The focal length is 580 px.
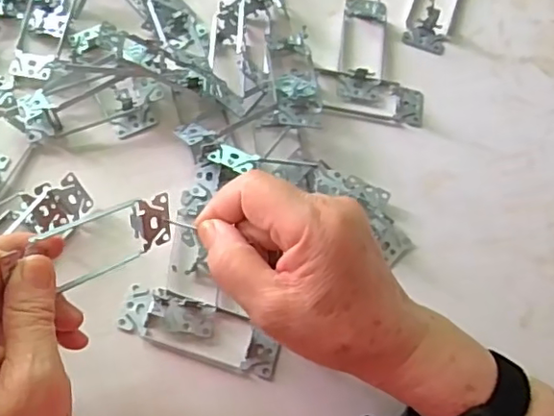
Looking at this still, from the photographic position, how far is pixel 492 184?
1.518 ft

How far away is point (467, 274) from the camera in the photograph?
0.431m

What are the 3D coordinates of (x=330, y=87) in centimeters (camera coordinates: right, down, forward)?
(3.9, -9.4, 47.6)

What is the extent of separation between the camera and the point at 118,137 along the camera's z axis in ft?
1.404

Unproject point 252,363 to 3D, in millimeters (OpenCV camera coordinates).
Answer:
(-18, 101, 369)

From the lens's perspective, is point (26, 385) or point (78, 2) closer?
point (26, 385)

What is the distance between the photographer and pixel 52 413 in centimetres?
24.7

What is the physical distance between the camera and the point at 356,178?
0.434 meters

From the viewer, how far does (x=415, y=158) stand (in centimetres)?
46.5

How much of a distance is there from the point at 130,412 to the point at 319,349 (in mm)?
134

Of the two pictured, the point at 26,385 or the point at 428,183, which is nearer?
the point at 26,385

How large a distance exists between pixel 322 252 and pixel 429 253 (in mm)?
175

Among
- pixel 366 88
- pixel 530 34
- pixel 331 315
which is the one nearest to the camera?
pixel 331 315

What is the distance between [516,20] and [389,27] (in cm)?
11.1

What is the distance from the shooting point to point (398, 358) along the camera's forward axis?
29.8 cm

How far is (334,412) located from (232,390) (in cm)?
6.6

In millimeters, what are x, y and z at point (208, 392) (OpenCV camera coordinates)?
(-44, 117, 356)

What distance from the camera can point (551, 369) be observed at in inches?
16.19

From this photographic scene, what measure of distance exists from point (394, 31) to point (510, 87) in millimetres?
103

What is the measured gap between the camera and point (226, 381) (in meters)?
0.362

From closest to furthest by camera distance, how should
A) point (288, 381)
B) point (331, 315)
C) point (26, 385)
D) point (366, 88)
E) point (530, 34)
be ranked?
1. point (26, 385)
2. point (331, 315)
3. point (288, 381)
4. point (366, 88)
5. point (530, 34)

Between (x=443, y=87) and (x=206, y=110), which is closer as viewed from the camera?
(x=206, y=110)

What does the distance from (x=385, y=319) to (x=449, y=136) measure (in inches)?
9.10
